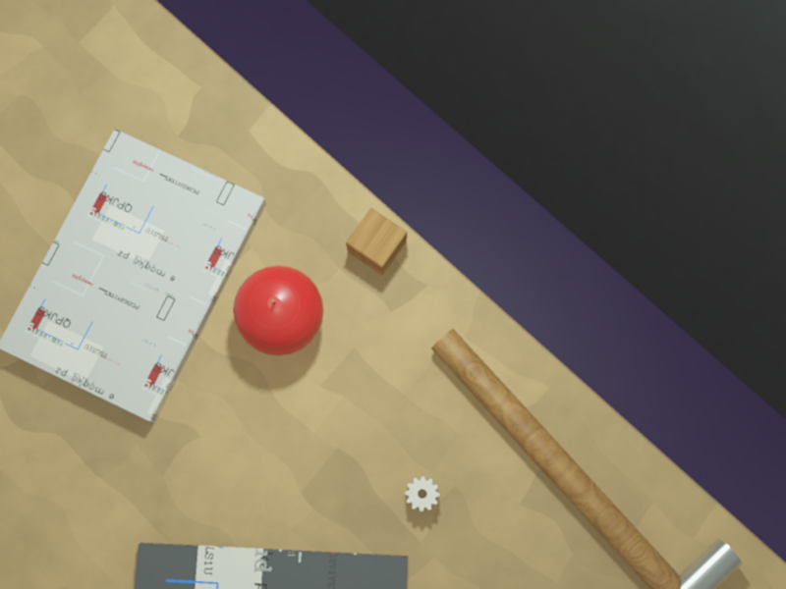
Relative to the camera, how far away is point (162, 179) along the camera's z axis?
1.013 metres

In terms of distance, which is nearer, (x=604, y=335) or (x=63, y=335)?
(x=63, y=335)

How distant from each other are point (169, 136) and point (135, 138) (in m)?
0.033

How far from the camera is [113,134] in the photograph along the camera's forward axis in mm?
1020

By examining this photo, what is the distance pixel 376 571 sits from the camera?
0.962m

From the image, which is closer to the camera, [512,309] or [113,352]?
[113,352]

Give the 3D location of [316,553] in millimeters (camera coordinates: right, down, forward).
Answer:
(-61, 206, 965)

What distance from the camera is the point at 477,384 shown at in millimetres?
975

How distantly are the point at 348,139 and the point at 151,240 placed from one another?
40.91 inches

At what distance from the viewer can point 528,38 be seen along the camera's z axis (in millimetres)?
1480

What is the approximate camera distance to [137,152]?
3.337 ft

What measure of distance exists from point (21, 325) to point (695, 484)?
56.3 cm

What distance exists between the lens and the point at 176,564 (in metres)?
0.964

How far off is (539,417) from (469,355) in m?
0.080

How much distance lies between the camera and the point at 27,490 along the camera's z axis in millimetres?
985

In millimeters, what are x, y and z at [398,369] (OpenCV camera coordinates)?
(4, 62, 1002)
